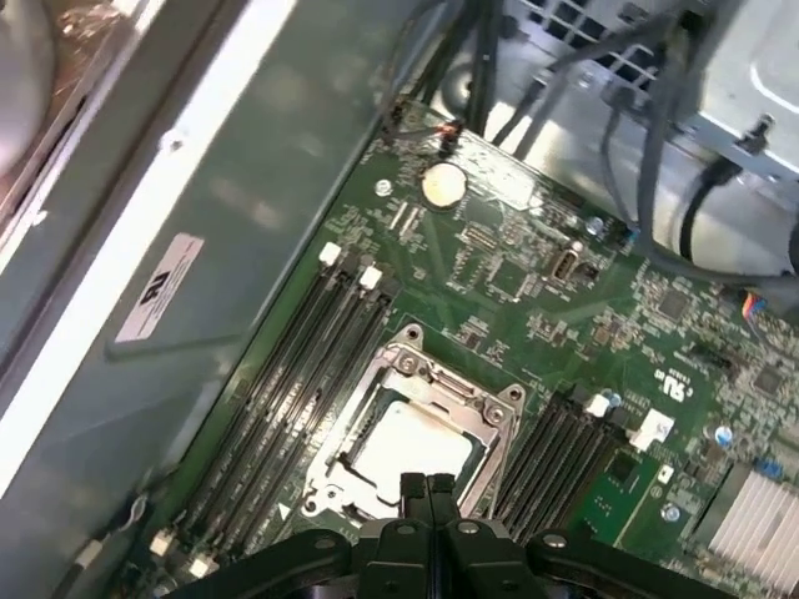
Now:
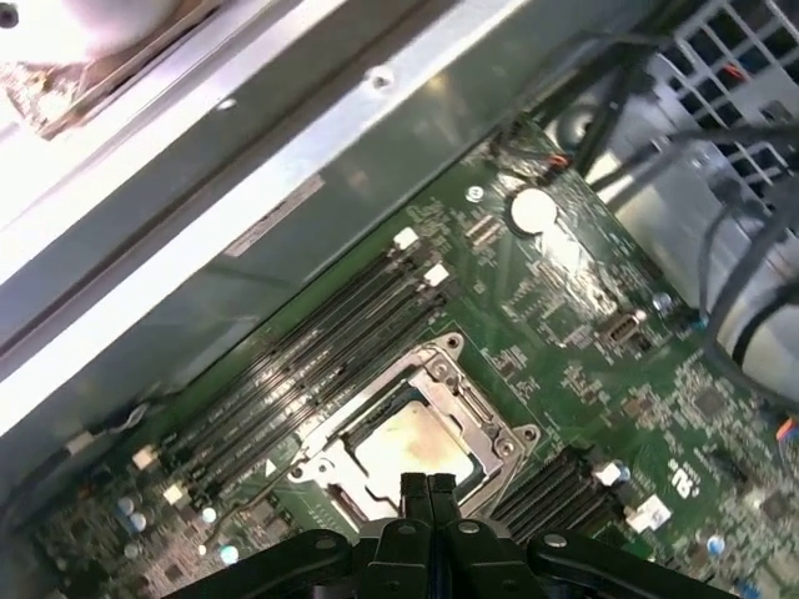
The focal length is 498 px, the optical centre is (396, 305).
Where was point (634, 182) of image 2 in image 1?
[534, 122]
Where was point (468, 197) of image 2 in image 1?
[379, 193]
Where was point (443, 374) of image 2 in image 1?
[413, 367]
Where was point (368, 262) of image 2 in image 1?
[307, 286]
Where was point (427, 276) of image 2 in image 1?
[362, 281]
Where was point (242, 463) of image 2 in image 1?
[256, 515]
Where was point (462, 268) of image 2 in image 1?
[396, 262]
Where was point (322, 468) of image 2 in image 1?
[331, 494]
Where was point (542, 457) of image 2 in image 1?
[534, 411]
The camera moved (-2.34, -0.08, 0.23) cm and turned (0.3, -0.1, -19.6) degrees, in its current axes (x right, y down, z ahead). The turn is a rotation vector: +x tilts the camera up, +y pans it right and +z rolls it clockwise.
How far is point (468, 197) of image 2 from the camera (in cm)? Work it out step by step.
Match in image 1: (379, 193)
Lens distortion: small
Corrected for the turn = (379, 193) rotated by (-0.3, 0.1, 19.6) degrees = (418, 197)
Parallax in x = 418 - 468 = -50 px
Pixels from centre = 418 - 396 = 22 px
Depth = (focal length * move right - pixels from centre * move ahead) / parallax = (498 * (-2.34) - 22 * 0.23) / (-50) = (-1165.32 - 5.06) / (-50) = -1170.38 / (-50) = 23.4 cm
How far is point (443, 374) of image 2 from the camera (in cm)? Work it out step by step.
Match in image 1: (413, 367)
Lens distortion: small
Corrected for the turn = (413, 367) rotated by (-0.3, 0.1, 19.6) degrees = (392, 372)
Parallax in x = 392 - 443 = -51 px
Pixels from centre = 392 - 396 = -4 px
Depth = (focal length * move right - pixels from centre * move ahead) / parallax = (498 * (-2.34) - (-4) * 0.23) / (-51) = (-1165.32 - (-0.92)) / (-51) = -1164.4 / (-51) = 22.8 cm
